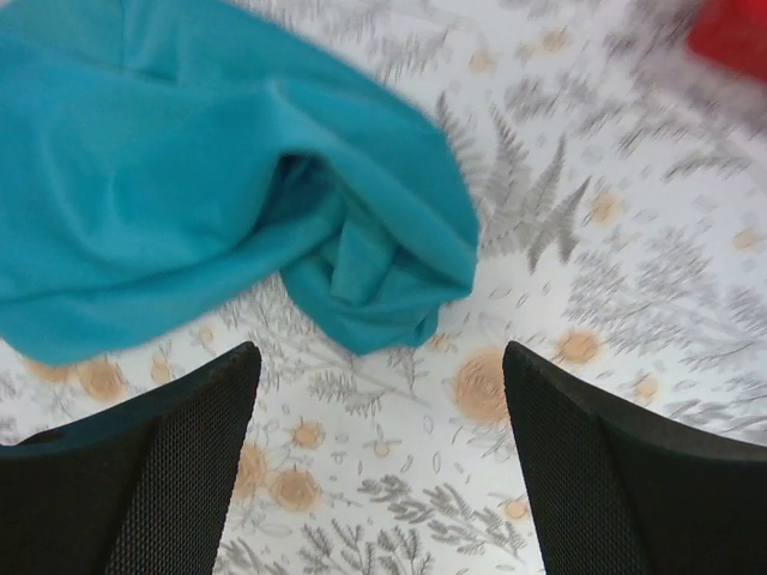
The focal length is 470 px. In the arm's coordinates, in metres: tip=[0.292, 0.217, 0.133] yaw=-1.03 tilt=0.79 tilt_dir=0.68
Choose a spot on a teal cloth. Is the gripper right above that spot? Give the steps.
Teal cloth: pixel (189, 152)
Spot straight below the gripper: (407, 314)
Gap right in the picture: about -0.116 m
Gap up in the picture: about 0.084 m
Picture right, in the arm's axes = (cos(yaw), sin(yaw)) = (cos(-1.03), sin(-1.03)) = (0.515, -0.857)
Picture up, in the arm's axes = (-sin(yaw), cos(yaw)) = (0.857, 0.515)
Move = gap right * picture right + gap up * picture up = -0.116 * (0.515, -0.857) + 0.084 * (0.857, 0.515) = (0.012, 0.143) m
New position = tip + move = (0.292, 0.217) + (0.012, 0.143) = (0.304, 0.360) m
Length of the move = sqrt(0.012^2 + 0.143^2) = 0.144 m
Lined up (within 0.02 m)? 0.144 >= 0.02, so no
